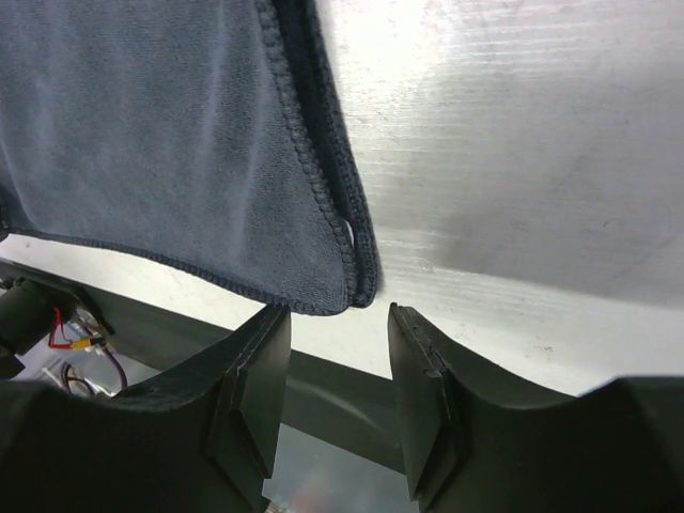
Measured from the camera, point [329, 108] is 135 millimetres away.
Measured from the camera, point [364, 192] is 155 millimetres away.
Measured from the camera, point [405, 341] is 118 millimetres away.
